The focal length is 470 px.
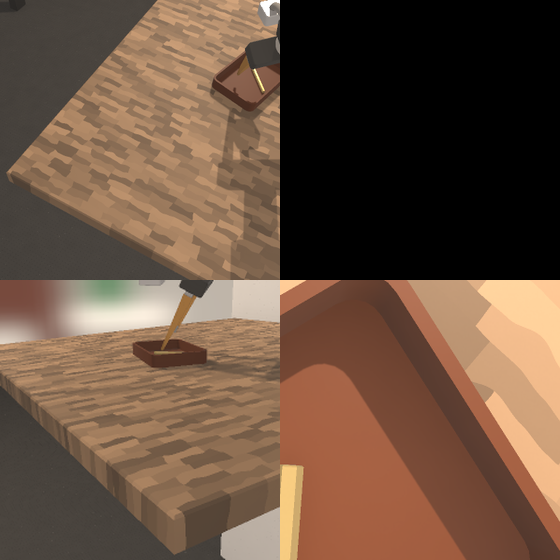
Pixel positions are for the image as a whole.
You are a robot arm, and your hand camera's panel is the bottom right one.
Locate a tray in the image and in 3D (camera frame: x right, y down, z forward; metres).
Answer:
(358, 442), at (-0.016, 0.006, 0.119)

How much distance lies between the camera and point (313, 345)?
11.8 cm

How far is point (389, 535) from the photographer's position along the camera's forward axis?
0.12 metres

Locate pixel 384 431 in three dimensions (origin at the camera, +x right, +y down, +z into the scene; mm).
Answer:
(-9, 3, 121)

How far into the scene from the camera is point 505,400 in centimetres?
13.4

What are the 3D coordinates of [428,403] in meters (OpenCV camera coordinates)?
(0.002, -0.004, 0.125)

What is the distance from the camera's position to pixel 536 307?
0.457ft

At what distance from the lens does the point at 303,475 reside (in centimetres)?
11.5

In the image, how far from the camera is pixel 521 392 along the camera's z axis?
13.6cm

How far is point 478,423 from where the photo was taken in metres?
0.11

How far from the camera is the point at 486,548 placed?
0.13 m
